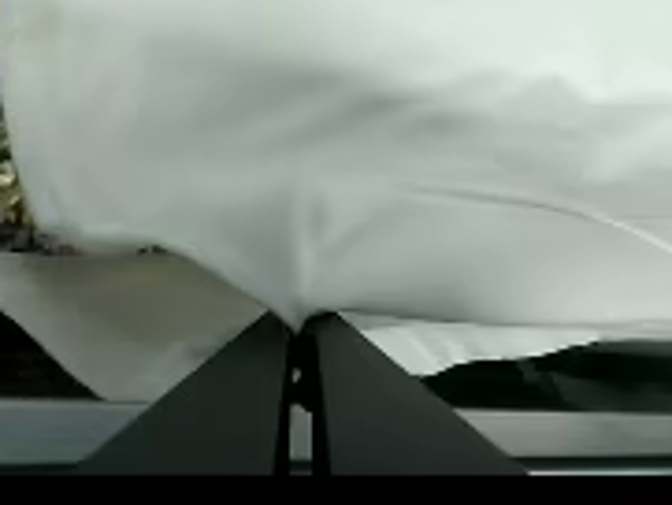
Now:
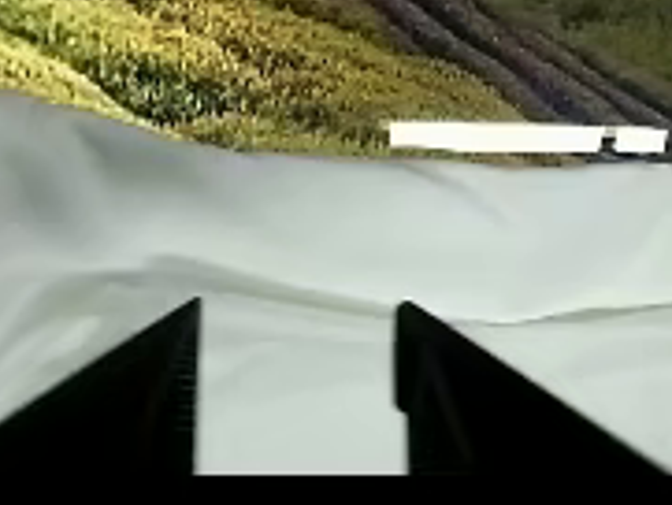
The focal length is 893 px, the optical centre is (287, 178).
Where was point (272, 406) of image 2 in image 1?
out of view
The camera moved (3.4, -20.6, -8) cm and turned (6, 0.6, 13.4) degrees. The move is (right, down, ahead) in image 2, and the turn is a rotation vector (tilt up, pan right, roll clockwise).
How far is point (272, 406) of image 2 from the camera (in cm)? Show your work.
Match in image 1: out of view, so can't triangulate
Depth ≈ 34.0 cm
